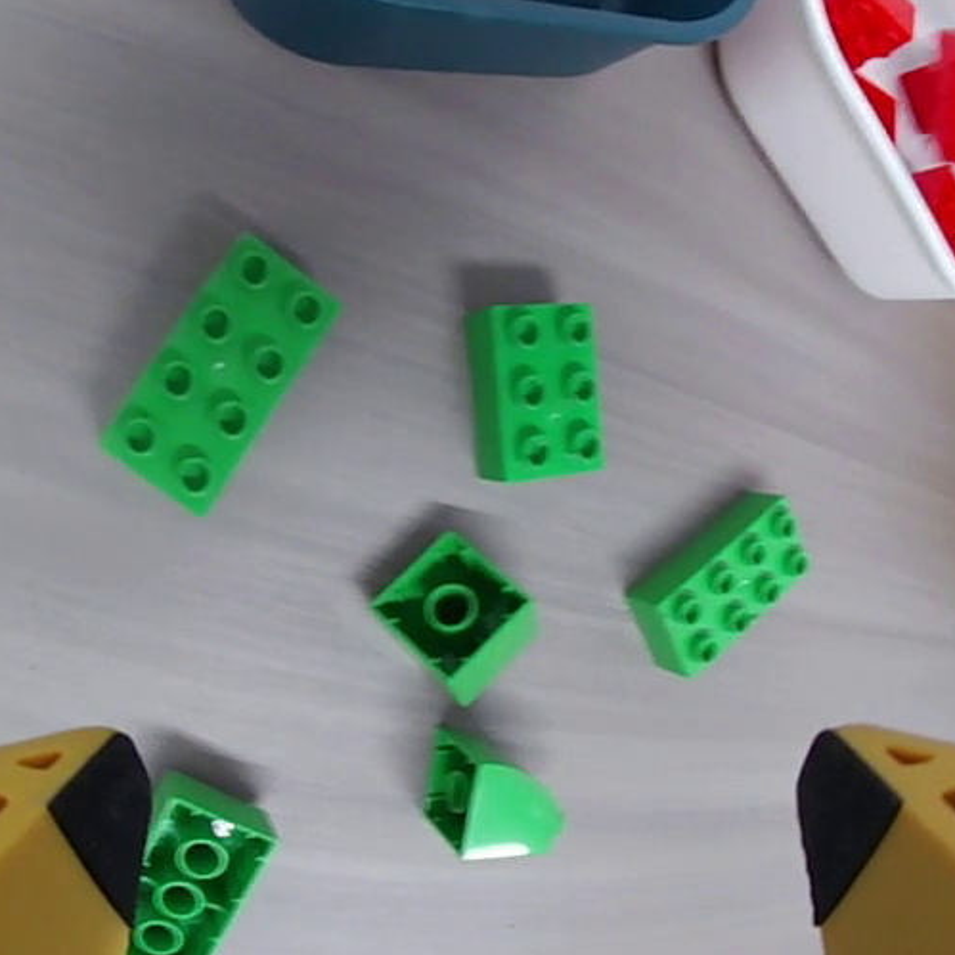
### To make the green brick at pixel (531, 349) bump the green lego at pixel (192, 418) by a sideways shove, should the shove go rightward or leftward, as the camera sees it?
leftward

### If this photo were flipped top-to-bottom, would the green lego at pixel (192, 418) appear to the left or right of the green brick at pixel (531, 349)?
left

